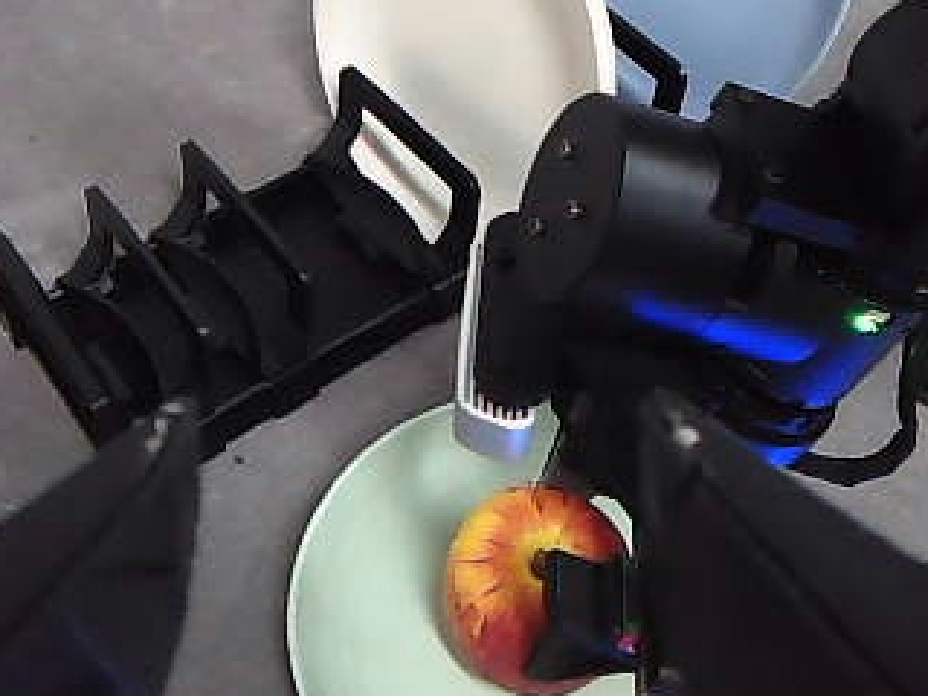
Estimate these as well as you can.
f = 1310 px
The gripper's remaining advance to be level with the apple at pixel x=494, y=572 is 30 cm.
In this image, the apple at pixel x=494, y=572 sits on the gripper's right.
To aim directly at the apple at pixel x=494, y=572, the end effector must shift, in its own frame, down.
